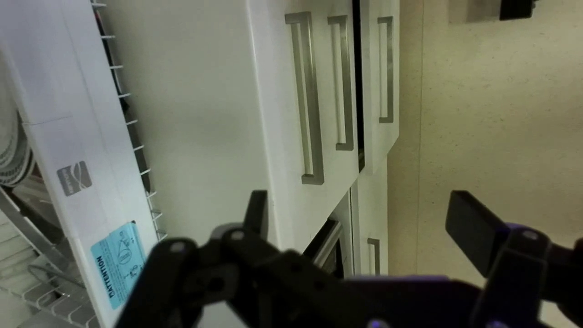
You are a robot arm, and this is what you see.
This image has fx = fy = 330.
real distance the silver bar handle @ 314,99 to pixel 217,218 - 0.213 m
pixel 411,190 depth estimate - 1.327 m
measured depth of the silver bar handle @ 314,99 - 0.467 m
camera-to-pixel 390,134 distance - 1.001 m
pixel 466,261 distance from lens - 1.330 m
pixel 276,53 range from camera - 0.388 m
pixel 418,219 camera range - 1.361 m
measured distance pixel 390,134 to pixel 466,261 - 0.702 m
